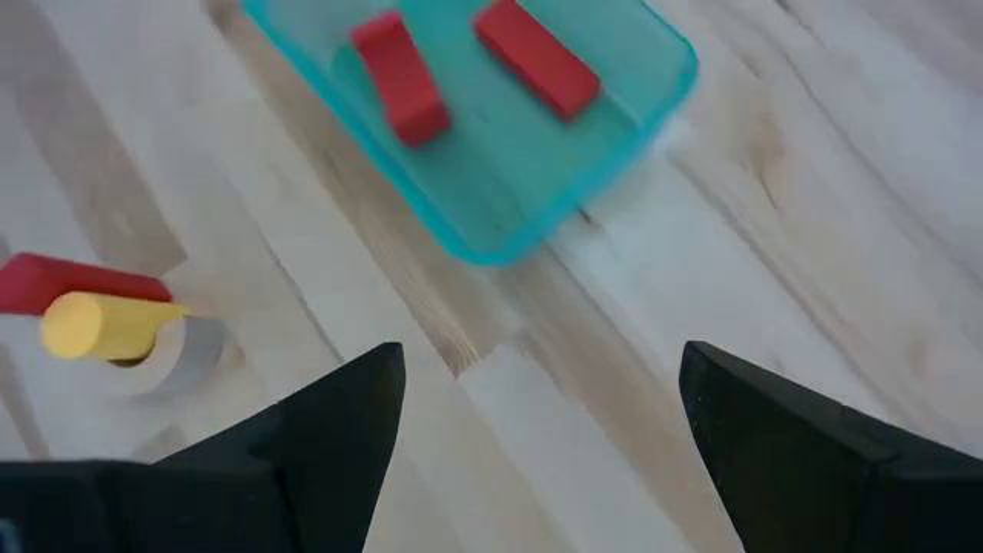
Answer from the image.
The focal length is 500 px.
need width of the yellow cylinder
Roughly 29 mm.

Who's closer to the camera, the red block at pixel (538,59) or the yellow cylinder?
The yellow cylinder, I think.

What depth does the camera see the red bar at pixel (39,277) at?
I'd estimate 209 mm.

